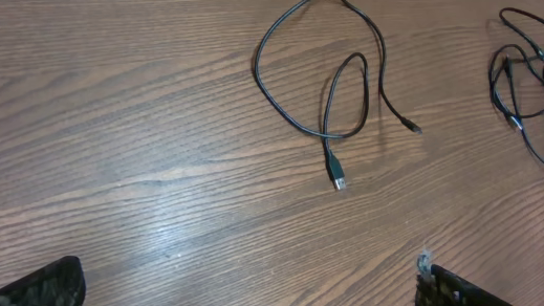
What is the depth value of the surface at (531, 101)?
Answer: It's 24.6 inches away.
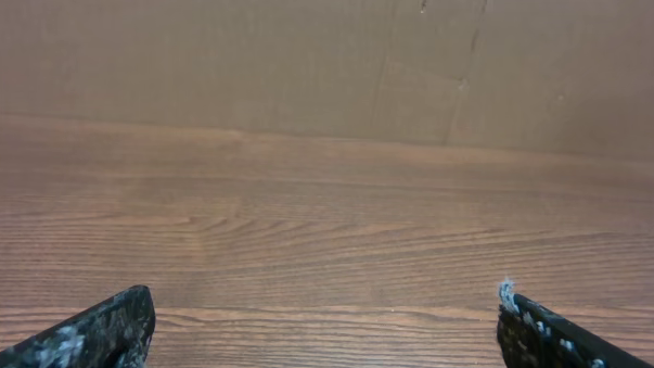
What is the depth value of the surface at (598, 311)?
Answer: It's 13.1 inches away.
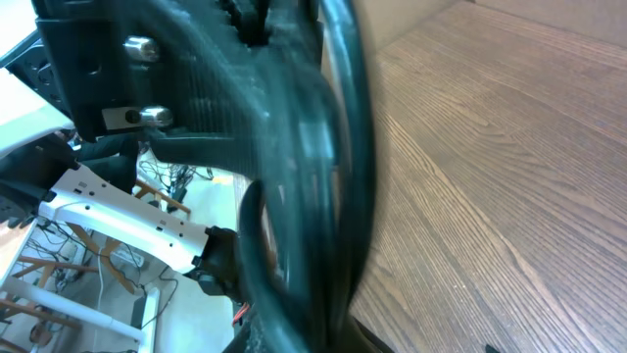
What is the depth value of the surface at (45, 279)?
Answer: It's 92.2 inches away.
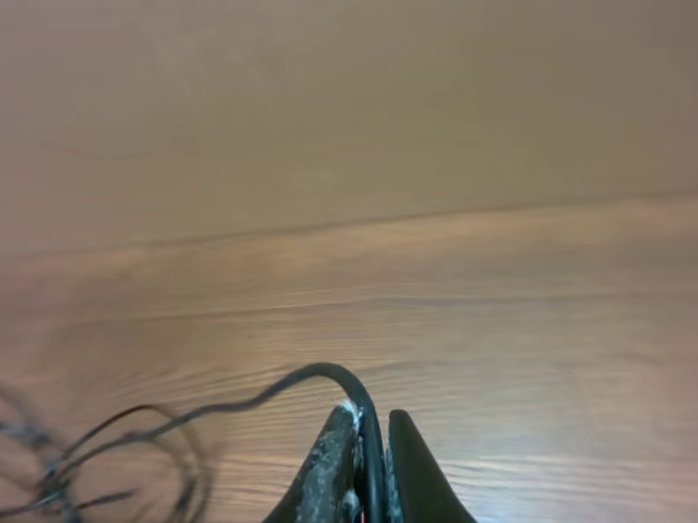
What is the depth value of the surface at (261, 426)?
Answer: It's 23.8 inches away.
